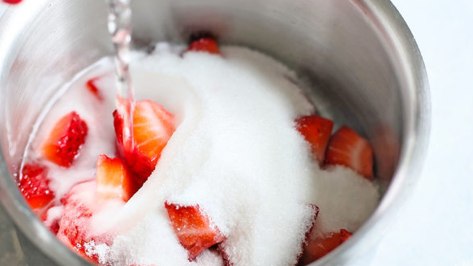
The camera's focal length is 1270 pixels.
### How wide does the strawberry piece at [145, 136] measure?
Approx. 0.8 inches

